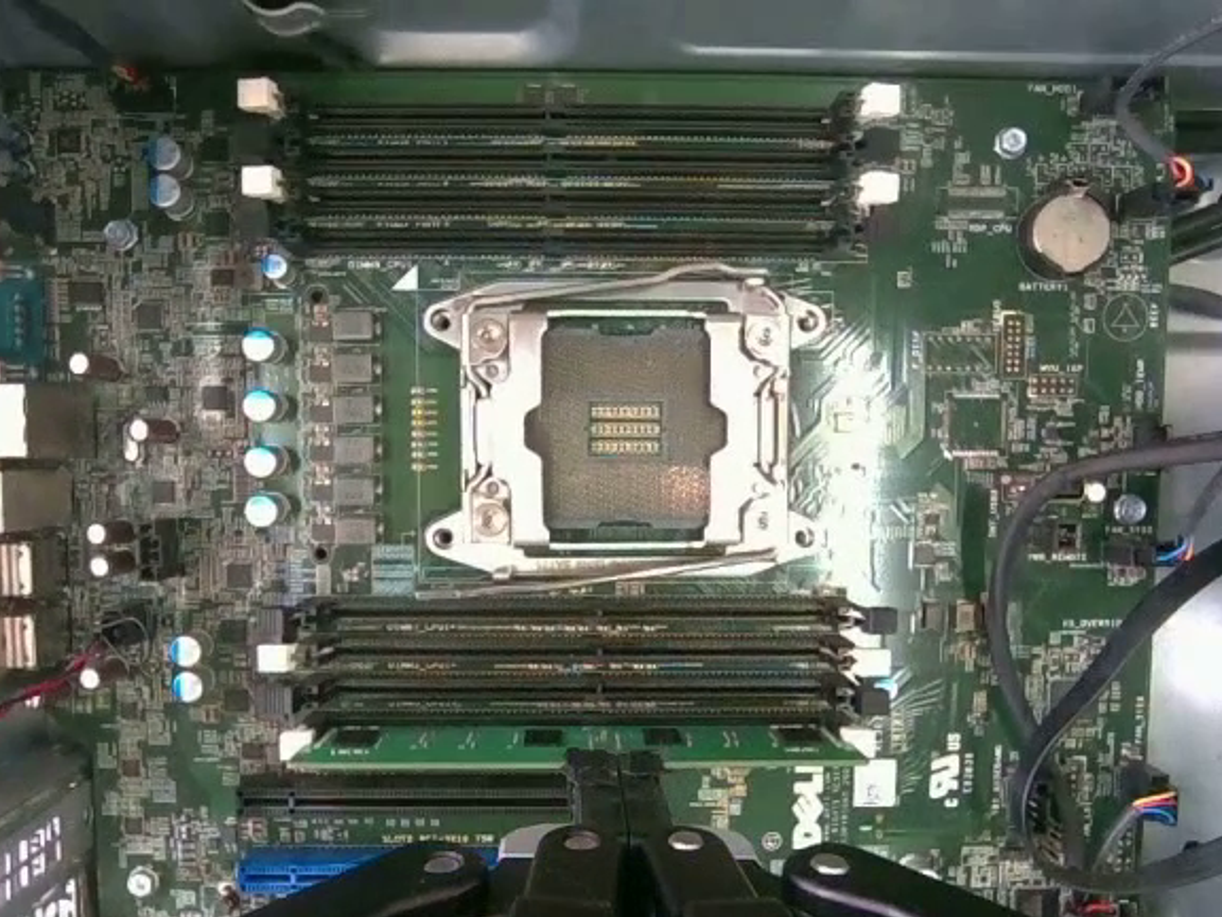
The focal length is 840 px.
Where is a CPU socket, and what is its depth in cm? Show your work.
Pixel: (629, 423)
Opposite edges: (461, 423), (788, 418)
Size in the image = √((788 - 461)² + (423 - 418)²) = 327 px
Actual size ≈ 8.3 cm
Distance from the camera = focal length · actual size / size in the image = 840 · 8.3 / 327 = 21.3 cm
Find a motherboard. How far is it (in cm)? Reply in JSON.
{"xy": [452, 429], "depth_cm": 21.6}
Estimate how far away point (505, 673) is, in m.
0.220
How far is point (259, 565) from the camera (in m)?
0.218
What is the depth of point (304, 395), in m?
0.215
